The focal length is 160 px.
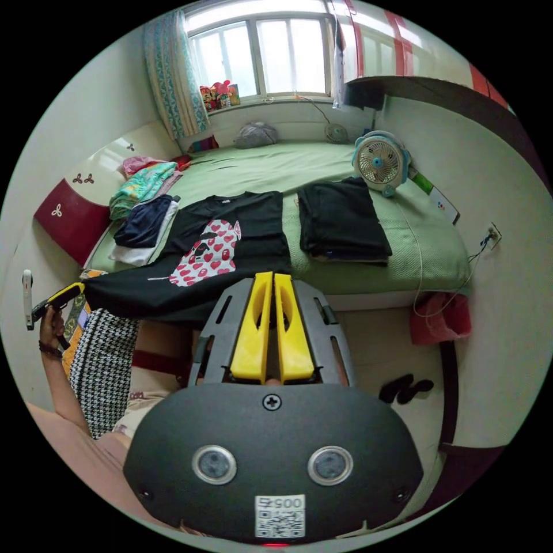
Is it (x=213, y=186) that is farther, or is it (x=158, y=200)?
(x=213, y=186)

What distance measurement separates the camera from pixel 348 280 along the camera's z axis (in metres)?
0.435

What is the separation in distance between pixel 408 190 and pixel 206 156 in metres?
1.594

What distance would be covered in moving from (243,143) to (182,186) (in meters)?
0.738

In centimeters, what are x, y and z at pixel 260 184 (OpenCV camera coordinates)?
(-9.0, -45.3, 68.2)

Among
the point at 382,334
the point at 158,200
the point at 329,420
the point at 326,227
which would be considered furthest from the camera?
the point at 382,334

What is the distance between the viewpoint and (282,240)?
481 mm

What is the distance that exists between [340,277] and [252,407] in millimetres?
434

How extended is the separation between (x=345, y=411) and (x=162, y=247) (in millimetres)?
732

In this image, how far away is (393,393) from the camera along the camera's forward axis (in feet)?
1.829

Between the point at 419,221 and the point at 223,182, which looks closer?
the point at 419,221

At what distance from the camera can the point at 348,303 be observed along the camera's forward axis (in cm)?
64.0

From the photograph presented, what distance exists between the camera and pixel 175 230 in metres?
0.564

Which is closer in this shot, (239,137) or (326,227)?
(326,227)

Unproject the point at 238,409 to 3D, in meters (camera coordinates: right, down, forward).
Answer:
(-0.013, 0.042, 0.042)

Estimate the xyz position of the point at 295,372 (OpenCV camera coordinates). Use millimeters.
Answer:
(7, 38, 60)

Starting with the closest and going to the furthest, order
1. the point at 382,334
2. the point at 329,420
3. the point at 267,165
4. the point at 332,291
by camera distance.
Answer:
the point at 329,420
the point at 332,291
the point at 382,334
the point at 267,165

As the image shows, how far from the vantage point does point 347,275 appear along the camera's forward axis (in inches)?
17.01

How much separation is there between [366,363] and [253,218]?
2.703 ft

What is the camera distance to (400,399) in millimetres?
529

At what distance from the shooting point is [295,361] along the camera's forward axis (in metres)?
0.064

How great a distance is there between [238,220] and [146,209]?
1.599 feet

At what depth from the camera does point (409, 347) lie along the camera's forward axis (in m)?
0.656
